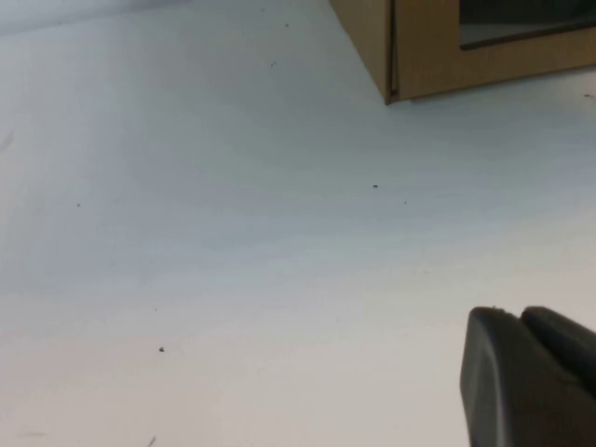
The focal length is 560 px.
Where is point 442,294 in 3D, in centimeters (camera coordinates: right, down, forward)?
(7.7, 3.2, 28.8)

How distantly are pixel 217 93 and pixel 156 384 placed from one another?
28.2 cm

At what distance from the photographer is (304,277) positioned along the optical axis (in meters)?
0.307

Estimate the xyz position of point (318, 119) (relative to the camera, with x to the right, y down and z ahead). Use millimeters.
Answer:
(20, -84, 427)

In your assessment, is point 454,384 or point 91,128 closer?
point 454,384

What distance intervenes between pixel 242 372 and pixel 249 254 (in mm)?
79

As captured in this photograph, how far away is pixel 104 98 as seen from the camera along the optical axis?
1.619ft

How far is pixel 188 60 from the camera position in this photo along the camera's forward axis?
53.5 centimetres

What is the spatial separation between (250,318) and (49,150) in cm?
24.6

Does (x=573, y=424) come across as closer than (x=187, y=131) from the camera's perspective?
Yes

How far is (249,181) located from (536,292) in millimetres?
190

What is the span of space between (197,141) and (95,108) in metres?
0.118

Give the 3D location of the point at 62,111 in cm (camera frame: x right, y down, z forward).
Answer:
(-19.5, -10.2, 48.4)

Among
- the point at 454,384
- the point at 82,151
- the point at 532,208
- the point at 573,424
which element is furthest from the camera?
the point at 82,151

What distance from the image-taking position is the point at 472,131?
1.286 feet

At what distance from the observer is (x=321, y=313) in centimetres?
28.8

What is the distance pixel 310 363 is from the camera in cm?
26.6

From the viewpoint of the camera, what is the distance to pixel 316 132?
414 millimetres

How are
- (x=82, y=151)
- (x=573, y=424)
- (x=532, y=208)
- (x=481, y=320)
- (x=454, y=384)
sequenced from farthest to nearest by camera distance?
(x=82, y=151) → (x=532, y=208) → (x=454, y=384) → (x=481, y=320) → (x=573, y=424)

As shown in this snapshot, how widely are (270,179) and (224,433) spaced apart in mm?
182

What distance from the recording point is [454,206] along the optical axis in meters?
0.336

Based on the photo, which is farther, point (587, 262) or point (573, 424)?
point (587, 262)

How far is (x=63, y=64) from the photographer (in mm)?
558
